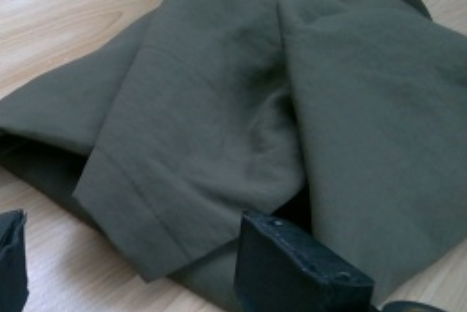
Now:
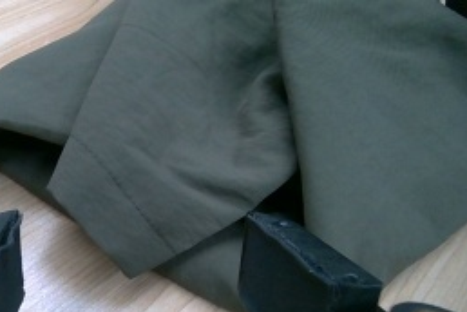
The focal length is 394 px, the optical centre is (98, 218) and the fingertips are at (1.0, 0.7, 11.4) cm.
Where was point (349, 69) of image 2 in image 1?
[354, 93]
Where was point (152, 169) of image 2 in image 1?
[171, 180]
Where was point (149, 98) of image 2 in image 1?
[168, 115]
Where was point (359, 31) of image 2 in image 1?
[362, 58]
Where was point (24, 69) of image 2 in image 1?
[50, 84]
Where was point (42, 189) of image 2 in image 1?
[66, 197]
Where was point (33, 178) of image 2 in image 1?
[55, 186]
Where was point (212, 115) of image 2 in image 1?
[226, 131]
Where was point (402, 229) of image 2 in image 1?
[403, 242]
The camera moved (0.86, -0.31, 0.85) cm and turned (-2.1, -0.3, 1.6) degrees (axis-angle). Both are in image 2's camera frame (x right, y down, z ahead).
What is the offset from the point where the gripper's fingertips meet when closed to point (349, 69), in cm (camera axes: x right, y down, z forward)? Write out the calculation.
Same point in image 1: (354, 93)
Lens distortion: small
Corrected for the turn = (354, 93) rotated by (2.1, 0.3, -1.6) degrees = (356, 69)
Parallax in x = 356 − 349 = 7 px, too small to triangulate
Depth by eye ≈ 14.9 cm
Right of the camera = (x − centre x) × depth / focal length = (349 − 98) × 14.9 / 394 = 9.5 cm
Down from the camera = (y − centre y) × depth / focal length = (69 − 218) × 14.9 / 394 = -5.6 cm
From the fingertips = (right, down, depth) − fingertips = (9.5, -5.6, 14.9) − (1.0, 0.7, 11.4) = (8.5, -6.3, 3.5) cm
Between the fingers? no
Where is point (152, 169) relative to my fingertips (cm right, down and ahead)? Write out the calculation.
Same point in image 1: (171, 180)
Lens distortion: small
Corrected for the turn = (171, 180) rotated by (2.1, 0.3, -1.6) degrees = (172, 163)
Parallax in x = 172 − 152 = 20 px
Pixels from centre = 172 − 98 = 74 px
Depth = (focal length × move right − pixels from centre × move ahead) / parallax = (394 × 0.86 − 74 × 0.85) / 20 = (338.84 − 62.9) / 20 = 275.94 / 20 = 13.8 cm
Right of the camera = (x − centre x) × depth / focal length = (152 − 98) × 13.8 / 394 = 1.9 cm
Down from the camera = (y − centre y) × depth / focal length = (169 − 218) × 13.8 / 394 = -1.7 cm
From the fingertips = (right, down, depth) − fingertips = (1.9, -1.7, 13.8) − (1.0, 0.7, 11.4) = (0.9, -2.4, 2.4) cm
Between the fingers? no
